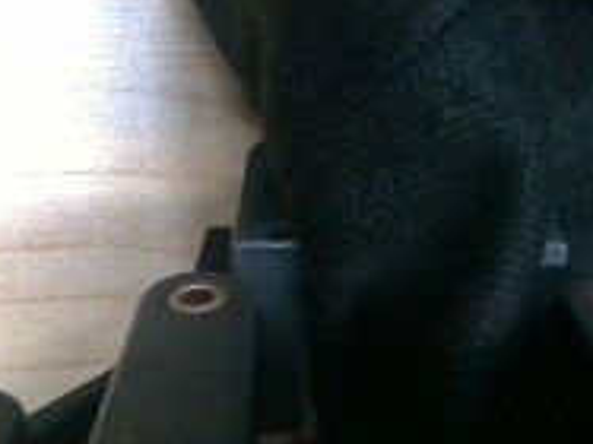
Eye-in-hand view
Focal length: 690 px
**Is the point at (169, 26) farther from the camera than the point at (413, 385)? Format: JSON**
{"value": true}

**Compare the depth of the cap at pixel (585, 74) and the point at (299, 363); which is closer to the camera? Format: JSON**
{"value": "point at (299, 363)"}

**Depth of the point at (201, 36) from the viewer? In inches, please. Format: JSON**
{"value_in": 4.7}

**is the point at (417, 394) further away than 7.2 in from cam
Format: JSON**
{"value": false}

